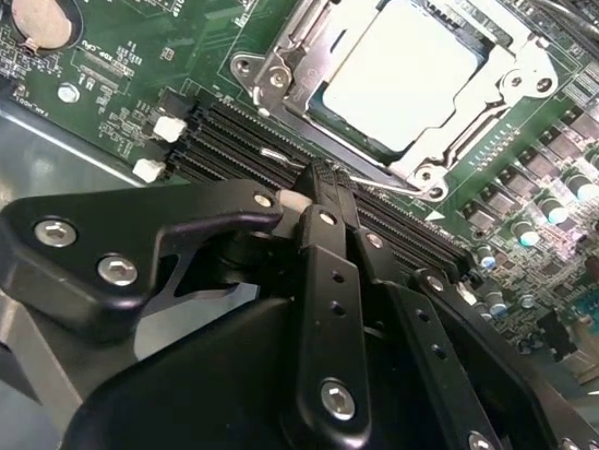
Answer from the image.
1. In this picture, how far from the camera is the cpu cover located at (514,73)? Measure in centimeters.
I'd say 14.7 centimeters.
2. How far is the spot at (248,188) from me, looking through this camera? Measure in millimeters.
That's 111 millimeters.
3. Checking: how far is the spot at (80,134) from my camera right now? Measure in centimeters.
Around 17.4 centimeters.
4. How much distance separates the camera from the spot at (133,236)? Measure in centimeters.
Its depth is about 7.8 centimeters.
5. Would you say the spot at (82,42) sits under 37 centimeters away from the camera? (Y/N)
Y
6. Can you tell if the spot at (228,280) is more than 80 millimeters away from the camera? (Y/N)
Y
